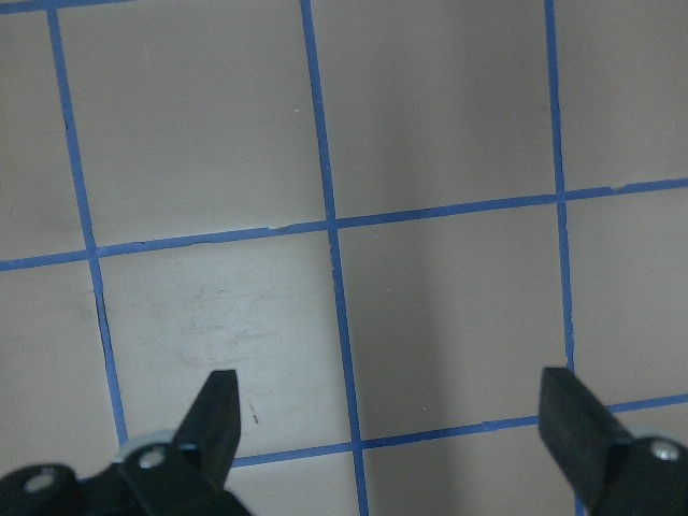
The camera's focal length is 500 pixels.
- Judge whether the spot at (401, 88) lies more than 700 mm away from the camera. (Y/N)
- N
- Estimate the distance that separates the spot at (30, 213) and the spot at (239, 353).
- roughly 242 mm
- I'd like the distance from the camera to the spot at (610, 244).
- Its depth is about 528 mm.
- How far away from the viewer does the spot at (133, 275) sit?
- It's 497 mm away.
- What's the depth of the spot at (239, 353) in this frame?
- About 513 mm.
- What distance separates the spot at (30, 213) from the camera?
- Roughly 484 mm from the viewpoint.
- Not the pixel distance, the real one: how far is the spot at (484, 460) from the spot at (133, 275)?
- 415 mm
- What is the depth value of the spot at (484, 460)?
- That's 545 mm.
